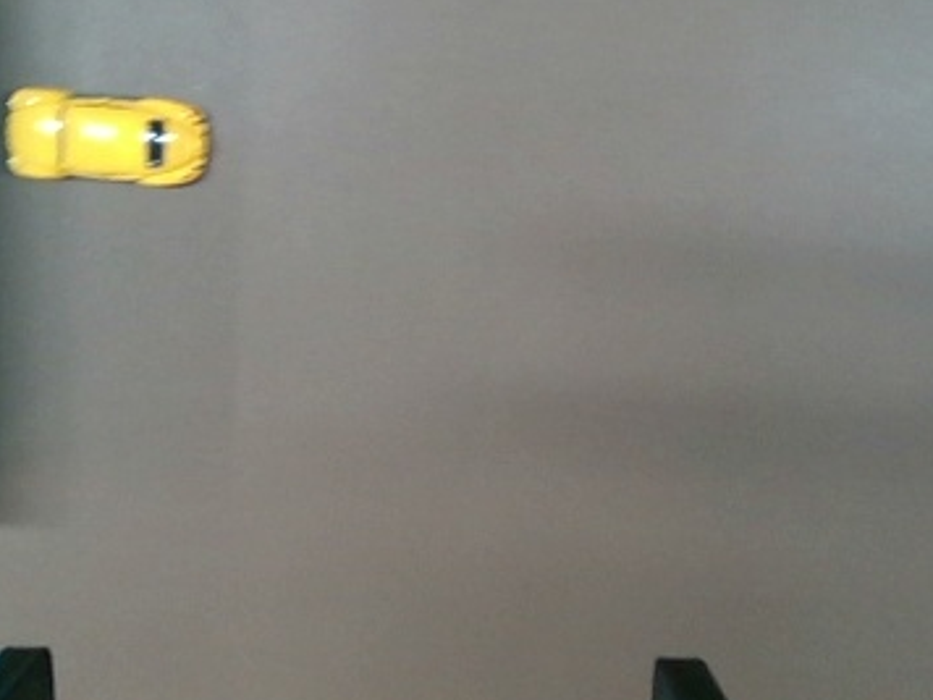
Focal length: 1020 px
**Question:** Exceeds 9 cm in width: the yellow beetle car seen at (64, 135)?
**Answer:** No.

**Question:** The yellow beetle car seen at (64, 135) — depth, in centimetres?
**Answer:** 53.9 cm.

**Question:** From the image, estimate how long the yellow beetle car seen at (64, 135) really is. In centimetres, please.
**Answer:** 10.7 cm.

